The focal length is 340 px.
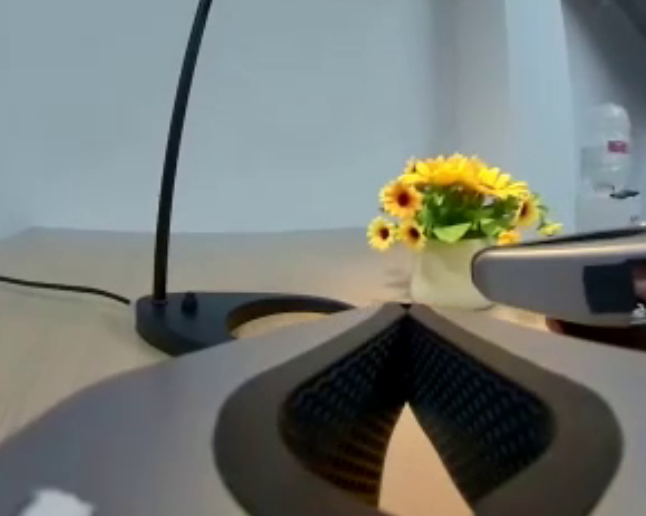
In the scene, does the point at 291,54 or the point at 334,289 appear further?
the point at 291,54

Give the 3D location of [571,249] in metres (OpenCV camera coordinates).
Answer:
(0.099, 0.003, 0.117)

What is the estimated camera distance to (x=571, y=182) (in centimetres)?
121.1

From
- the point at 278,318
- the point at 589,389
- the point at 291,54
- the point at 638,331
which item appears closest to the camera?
the point at 589,389

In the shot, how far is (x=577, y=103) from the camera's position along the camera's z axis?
179.0 centimetres

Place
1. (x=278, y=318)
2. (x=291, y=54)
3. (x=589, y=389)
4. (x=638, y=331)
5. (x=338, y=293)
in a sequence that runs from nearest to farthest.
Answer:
(x=589, y=389) → (x=638, y=331) → (x=278, y=318) → (x=338, y=293) → (x=291, y=54)

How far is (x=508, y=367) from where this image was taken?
0.233 feet

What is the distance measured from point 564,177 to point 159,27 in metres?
1.554

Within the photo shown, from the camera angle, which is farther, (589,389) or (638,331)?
(638,331)

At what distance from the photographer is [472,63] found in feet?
3.535

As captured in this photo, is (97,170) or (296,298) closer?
(296,298)

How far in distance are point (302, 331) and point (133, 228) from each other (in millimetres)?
800

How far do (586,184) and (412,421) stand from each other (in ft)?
5.766

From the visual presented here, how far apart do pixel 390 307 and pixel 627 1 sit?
193.03 inches

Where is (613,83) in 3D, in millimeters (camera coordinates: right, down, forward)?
(2696, -1447, 2092)

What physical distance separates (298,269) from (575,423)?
496 millimetres

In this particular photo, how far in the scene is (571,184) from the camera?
3.976ft

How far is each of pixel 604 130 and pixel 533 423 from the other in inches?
75.41

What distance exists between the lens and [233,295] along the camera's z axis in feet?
1.164

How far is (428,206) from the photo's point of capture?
0.333 metres

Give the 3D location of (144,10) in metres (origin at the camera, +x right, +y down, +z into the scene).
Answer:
(-0.482, -0.557, 0.663)

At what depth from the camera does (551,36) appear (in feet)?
3.504

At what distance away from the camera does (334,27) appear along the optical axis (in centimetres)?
88.0
